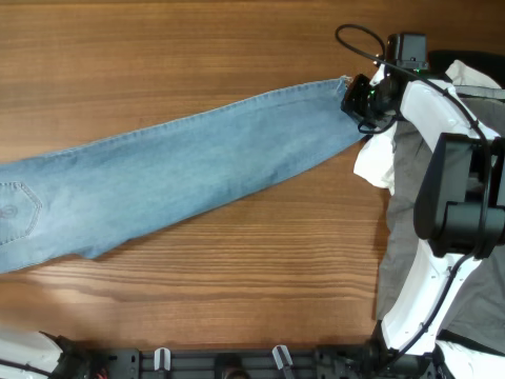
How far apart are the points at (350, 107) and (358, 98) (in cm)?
2.3
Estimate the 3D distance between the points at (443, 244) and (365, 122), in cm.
40.1
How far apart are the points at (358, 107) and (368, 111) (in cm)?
2.4
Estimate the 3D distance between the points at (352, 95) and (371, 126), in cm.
7.7
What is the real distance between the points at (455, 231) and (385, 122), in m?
0.399
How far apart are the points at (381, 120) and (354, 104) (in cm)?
6.2
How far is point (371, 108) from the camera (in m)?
0.850
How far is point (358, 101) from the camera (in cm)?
88.1
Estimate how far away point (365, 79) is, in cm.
88.1
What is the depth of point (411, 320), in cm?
63.7
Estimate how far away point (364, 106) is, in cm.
86.9
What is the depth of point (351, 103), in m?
0.879
